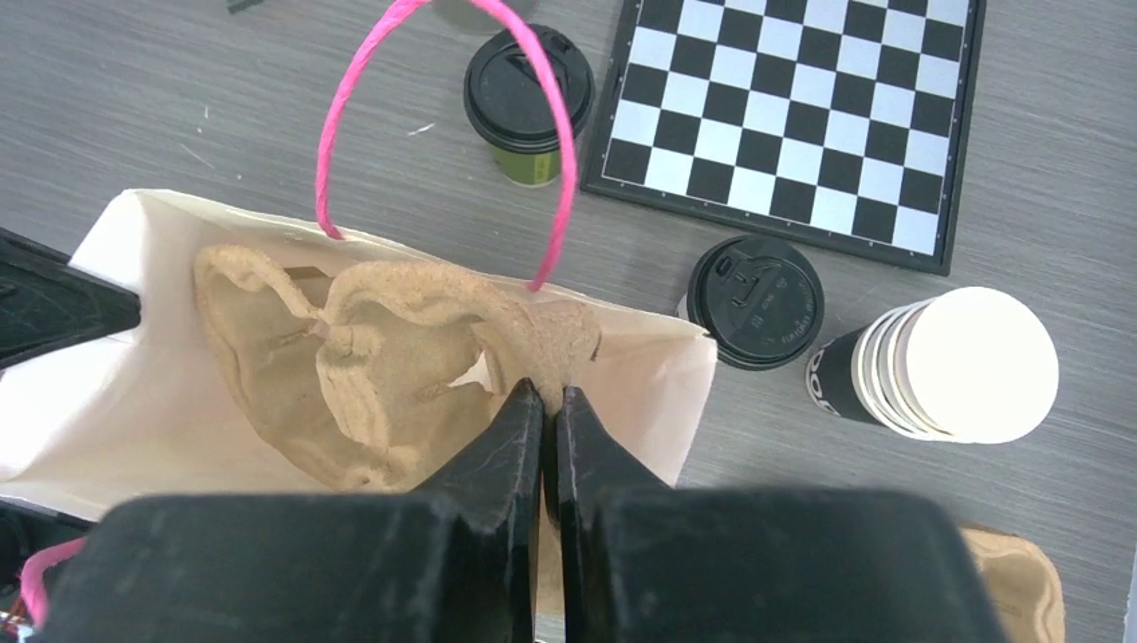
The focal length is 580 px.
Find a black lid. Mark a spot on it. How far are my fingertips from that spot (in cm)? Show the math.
Where the fingertips would meet: pixel (549, 399), depth ≈ 14.9 cm
Black lid: pixel (755, 298), depth ≈ 37.3 cm
Forward = object depth - fingertip depth = 37.3 - 14.9 = 22.4 cm
Right of the fingertips ≈ 12.8 cm
Down from the fingertips ≈ -3.8 cm
Total distance = √(forward² + right² + down²) = √(22.4² + 12.8² + (-3.8)²) = 26.1 cm
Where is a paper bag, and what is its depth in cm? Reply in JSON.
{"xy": [124, 427], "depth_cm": 22.4}
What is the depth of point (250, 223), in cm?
22.0
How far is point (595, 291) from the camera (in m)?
0.488
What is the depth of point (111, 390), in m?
0.215
